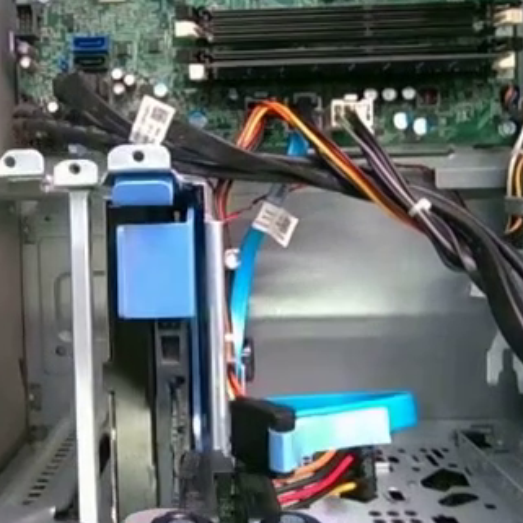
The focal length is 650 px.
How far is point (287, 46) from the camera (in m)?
0.31
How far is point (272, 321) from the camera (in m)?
0.33
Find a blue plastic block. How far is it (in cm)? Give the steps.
Location: (155, 251)
Edges: (156, 224), (156, 318)
Size in the image = 318 - 224 = 94 px
Real size: about 2.6 cm
Distance = focal length * real size / size in the image = 650 * 2.6 / 94 = 18.0 cm
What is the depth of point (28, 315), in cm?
33.4
